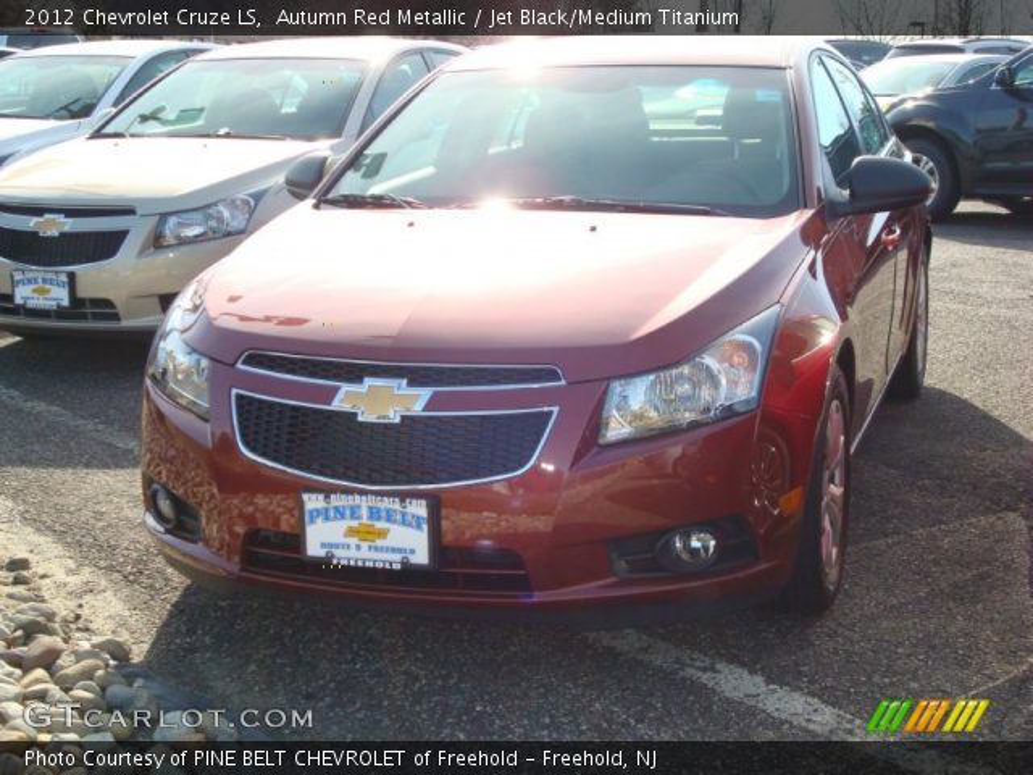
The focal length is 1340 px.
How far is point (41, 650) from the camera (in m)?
3.352
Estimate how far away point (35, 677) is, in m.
3.230
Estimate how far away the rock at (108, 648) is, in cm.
343.2
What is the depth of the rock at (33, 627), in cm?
349.5
